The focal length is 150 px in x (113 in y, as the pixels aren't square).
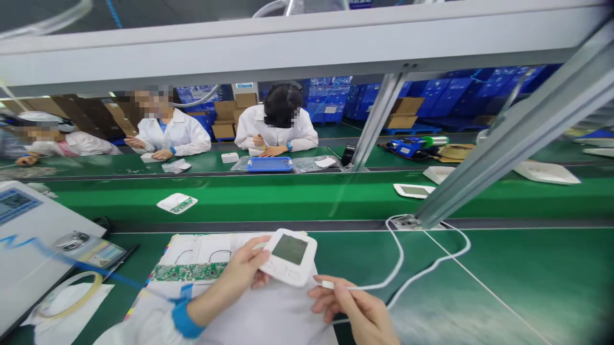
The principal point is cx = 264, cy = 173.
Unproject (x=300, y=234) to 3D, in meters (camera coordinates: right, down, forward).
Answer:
(0.083, 0.189, 0.356)

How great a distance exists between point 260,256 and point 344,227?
0.29m

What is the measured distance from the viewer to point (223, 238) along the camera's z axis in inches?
15.49

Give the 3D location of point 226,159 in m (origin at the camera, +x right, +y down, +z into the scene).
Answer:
(-0.209, -0.098, 0.850)

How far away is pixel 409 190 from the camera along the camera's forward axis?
545mm

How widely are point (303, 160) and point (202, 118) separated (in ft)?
10.64

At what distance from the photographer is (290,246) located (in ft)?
1.02

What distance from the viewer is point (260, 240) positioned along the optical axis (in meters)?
0.32

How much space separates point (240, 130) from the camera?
0.95m

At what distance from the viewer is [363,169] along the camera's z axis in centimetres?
68.0

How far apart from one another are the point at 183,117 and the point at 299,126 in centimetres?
75.4

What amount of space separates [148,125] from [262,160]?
0.84 metres

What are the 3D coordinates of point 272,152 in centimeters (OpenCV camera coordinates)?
(4.9, -16.1, 89.9)

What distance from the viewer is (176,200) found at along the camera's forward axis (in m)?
0.56

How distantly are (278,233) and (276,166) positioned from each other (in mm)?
452

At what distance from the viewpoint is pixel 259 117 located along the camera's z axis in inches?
36.58

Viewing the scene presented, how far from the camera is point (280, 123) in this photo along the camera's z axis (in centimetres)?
70.6
